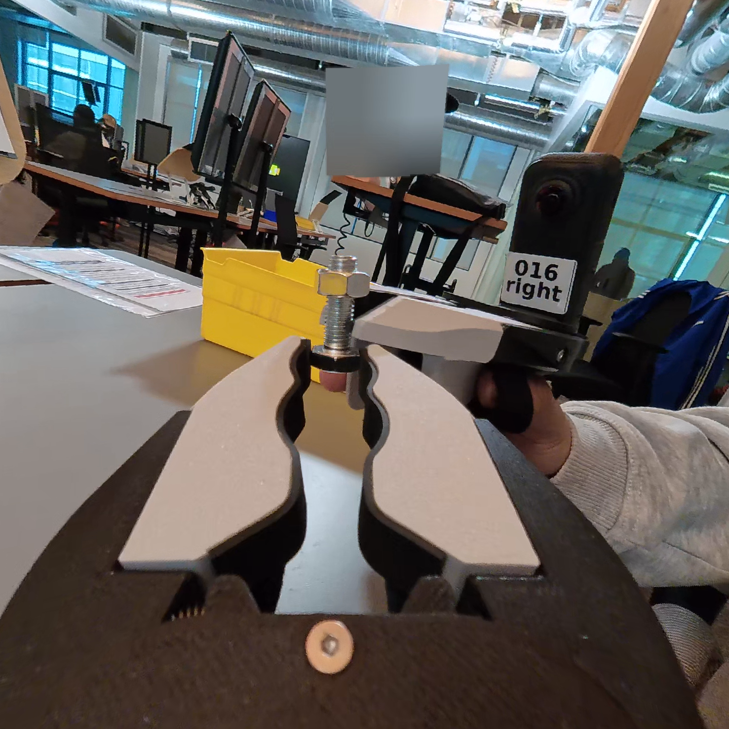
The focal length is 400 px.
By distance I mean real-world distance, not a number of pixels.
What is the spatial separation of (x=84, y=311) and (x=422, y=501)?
1.632 ft

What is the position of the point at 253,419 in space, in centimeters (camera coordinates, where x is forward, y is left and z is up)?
(9.1, 2.6, -1.3)

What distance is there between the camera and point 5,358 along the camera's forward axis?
0.297 m

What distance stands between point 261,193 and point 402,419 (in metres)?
1.539

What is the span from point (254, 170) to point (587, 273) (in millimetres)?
1455

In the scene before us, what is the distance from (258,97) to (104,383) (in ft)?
4.106

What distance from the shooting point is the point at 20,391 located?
266 millimetres

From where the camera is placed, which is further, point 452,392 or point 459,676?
point 452,392

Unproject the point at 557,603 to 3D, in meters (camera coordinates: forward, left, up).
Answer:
(0.059, -0.028, -0.035)

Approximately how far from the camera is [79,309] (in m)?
0.434

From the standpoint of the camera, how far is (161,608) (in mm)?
54

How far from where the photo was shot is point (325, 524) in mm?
242

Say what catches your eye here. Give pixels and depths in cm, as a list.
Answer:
- grey table [16, 415]: 24.0 cm
- upright bolt [338, 323]: 13.1 cm
- nut [342, 282]: 12.5 cm
- yellow bin [258, 302]: 42.1 cm

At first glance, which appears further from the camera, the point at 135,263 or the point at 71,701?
the point at 135,263

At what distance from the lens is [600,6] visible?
2.975 meters

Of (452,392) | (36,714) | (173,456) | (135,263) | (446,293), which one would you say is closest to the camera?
(36,714)

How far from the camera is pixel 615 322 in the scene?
2.340 m

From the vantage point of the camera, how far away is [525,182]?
223 millimetres
